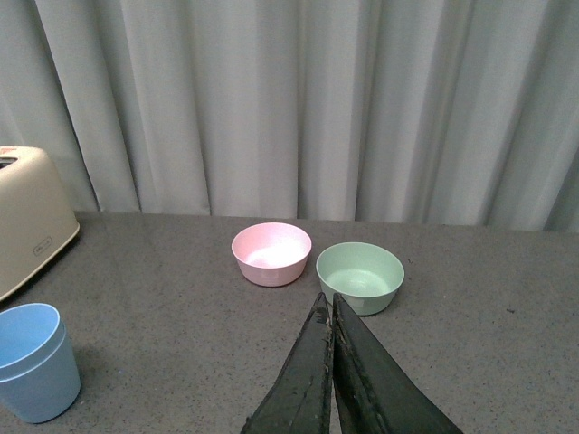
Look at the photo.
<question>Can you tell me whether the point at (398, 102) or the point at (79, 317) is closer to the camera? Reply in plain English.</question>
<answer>Looks like the point at (79, 317).</answer>
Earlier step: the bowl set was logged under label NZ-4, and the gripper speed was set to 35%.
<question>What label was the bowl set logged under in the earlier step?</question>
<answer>Label NZ-4</answer>
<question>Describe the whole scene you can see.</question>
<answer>A speckled grey surface holds a pink bowl, a green bowl and a blue cup, with part of a cream-coloured appliance at the left edge. Pale grey vertical folds or panels fill the background. The dark, pointed jaws of your gripper reach in from the bottom.</answer>
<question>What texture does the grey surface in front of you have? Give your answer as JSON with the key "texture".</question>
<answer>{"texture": "fine speckles"}</answer>
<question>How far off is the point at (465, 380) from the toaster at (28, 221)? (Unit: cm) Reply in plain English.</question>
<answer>That's roughly 62.1 cm.</answer>
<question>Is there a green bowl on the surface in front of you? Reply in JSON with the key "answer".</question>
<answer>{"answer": "yes"}</answer>
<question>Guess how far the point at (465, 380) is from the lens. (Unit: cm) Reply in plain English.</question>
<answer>39.7 cm or so.</answer>
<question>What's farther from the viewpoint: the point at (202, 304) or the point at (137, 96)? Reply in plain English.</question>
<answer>the point at (137, 96)</answer>
